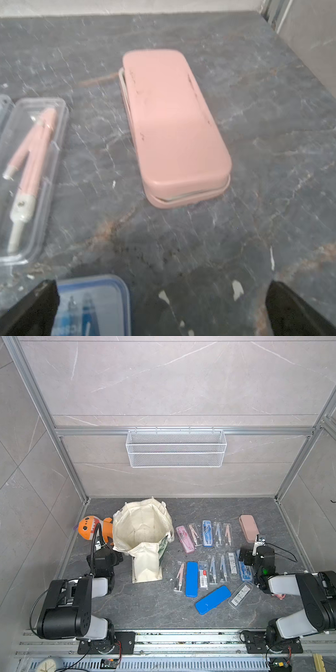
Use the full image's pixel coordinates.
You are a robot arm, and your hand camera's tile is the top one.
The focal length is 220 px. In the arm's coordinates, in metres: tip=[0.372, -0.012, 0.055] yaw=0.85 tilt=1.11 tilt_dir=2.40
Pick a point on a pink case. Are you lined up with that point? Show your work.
Pink case: at (175, 124)
Going straight down, the gripper lands at: (165, 304)
Gap right in the image ≈ 0.004 m
Gap up in the image ≈ 0.119 m
Image right, in the arm's axes = (cos(yaw), sin(yaw)) = (cos(0.85), sin(0.85)) = (0.660, 0.751)
Image up, in the arm's axes = (-sin(yaw), cos(yaw)) = (-0.751, 0.660)
Move = gap right × image right + gap up × image up = 0.004 × (0.660, 0.751) + 0.119 × (-0.751, 0.660) = (-0.087, 0.082) m
New position = tip + move = (0.372, -0.012) + (-0.087, 0.082) = (0.285, 0.070) m
Distance to move = √((-0.087)² + 0.082²) = 0.120 m
Lined up (within 0.02 m)? 0.120 ≥ 0.02, so no
